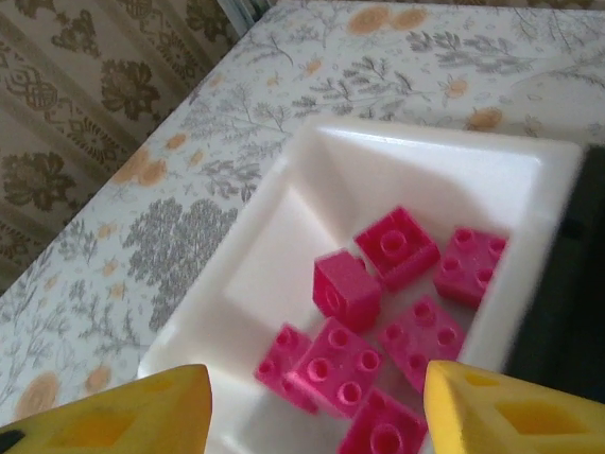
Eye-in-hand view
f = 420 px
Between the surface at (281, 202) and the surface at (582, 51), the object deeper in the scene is the surface at (582, 51).
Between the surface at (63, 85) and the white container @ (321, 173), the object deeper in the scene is the surface at (63, 85).
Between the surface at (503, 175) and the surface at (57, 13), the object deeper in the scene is the surface at (57, 13).
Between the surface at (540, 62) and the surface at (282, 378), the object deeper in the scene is the surface at (540, 62).
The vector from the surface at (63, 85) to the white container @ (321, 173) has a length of 36.1 centimeters.
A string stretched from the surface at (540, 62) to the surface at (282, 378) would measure 25.1 centimeters.
